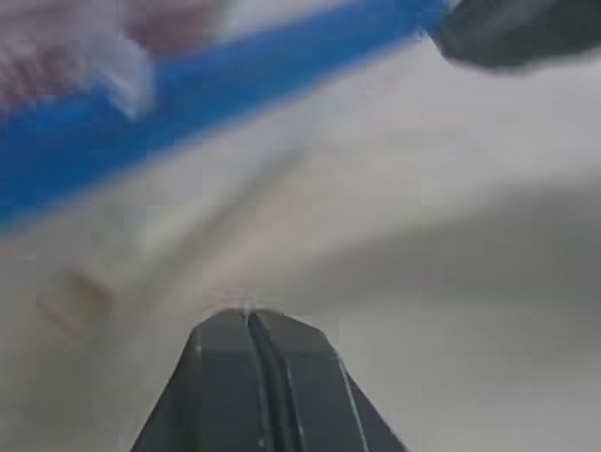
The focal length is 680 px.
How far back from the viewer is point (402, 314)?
0.627 feet

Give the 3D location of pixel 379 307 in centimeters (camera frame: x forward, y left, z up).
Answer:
(19.0, -2.1, -2.3)

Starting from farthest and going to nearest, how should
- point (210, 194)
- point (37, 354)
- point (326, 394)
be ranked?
1. point (210, 194)
2. point (37, 354)
3. point (326, 394)

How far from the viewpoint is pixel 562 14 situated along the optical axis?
0.186m

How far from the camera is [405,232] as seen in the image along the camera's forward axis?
0.216m

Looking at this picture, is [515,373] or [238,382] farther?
[515,373]

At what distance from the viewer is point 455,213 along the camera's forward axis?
229mm

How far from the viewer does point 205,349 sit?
0.243ft

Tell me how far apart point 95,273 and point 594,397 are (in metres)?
0.136

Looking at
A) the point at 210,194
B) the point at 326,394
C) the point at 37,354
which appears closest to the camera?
the point at 326,394

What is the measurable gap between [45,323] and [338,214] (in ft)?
0.315

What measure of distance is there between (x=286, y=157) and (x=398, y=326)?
0.069 metres

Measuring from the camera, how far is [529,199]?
24.6 cm

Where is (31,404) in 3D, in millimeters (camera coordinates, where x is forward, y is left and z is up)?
(137, 57, -38)

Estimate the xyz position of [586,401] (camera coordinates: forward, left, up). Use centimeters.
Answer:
(18.7, -7.5, -4.7)

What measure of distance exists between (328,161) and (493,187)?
5.9 cm

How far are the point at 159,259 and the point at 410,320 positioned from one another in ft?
0.231

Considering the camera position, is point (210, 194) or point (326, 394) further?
point (210, 194)

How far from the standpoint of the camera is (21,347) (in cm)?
14.7

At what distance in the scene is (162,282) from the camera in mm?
173

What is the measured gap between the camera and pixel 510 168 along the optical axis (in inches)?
10.08

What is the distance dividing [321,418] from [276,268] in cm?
12.4

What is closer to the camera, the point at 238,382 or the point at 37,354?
the point at 238,382
